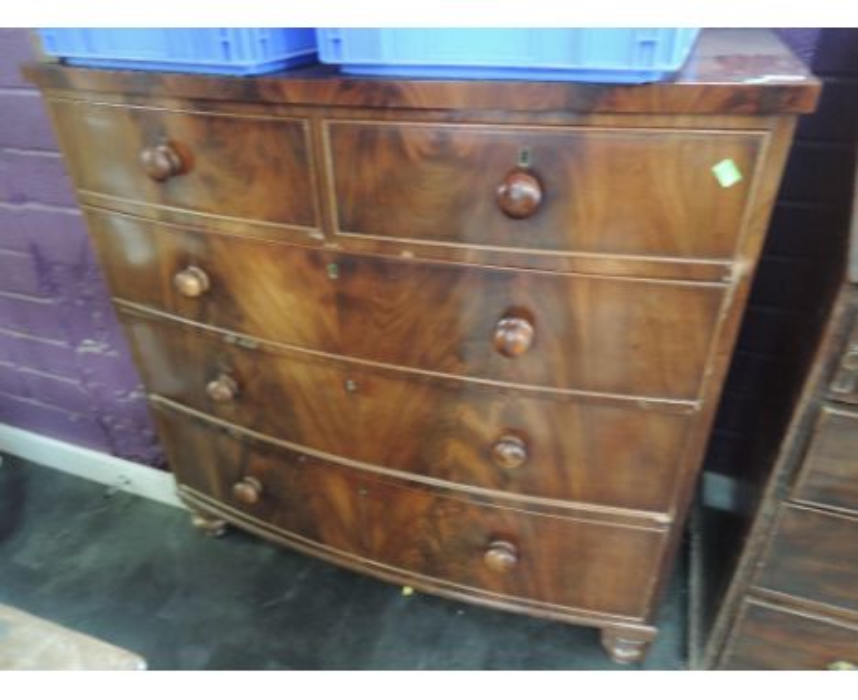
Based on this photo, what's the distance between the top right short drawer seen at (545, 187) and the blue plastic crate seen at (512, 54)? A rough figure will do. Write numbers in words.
One hundred sixty-six millimetres
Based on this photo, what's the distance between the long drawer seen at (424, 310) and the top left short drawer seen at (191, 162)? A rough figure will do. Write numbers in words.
Four hundred nine millimetres
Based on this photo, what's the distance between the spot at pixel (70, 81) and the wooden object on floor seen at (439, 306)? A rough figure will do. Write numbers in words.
Six hundred forty-eight millimetres
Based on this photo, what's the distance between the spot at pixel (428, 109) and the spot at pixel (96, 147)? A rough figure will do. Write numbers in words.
Five hundred seventy-six millimetres
